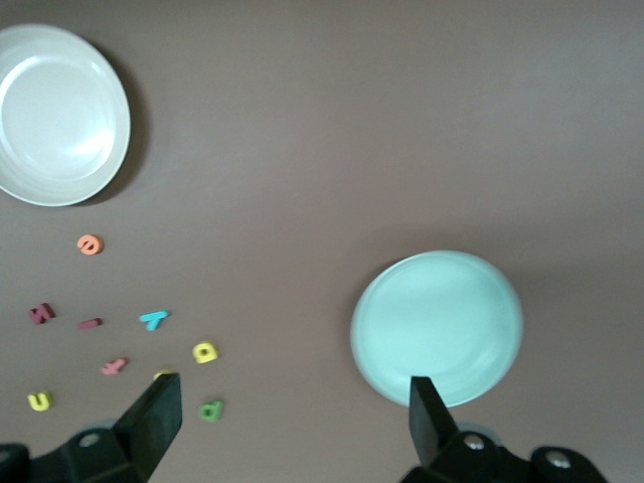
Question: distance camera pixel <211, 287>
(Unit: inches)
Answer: 19.5 inches

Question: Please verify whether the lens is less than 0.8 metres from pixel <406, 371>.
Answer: yes

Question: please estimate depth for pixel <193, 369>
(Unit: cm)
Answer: 51.4 centimetres

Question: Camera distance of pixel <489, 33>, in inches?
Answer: 17.2 inches

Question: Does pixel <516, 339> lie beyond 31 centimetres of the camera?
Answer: yes

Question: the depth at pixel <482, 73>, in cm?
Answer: 44.4 centimetres

